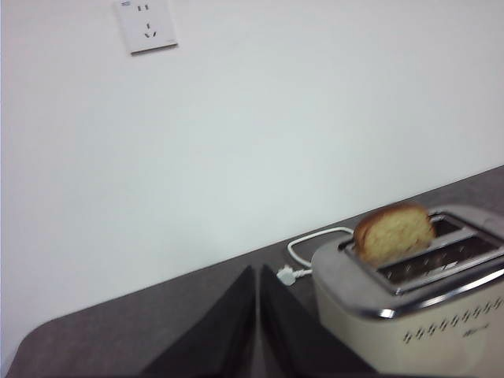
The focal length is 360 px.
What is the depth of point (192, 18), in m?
0.67
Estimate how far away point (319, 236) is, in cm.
84.5
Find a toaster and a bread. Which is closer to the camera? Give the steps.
Toaster: pixel (424, 313), depth: about 34.8 cm
Bread: pixel (394, 232), depth: about 44.1 cm
Comparison: 34.8 < 44.1
Closer: toaster
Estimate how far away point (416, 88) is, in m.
0.86
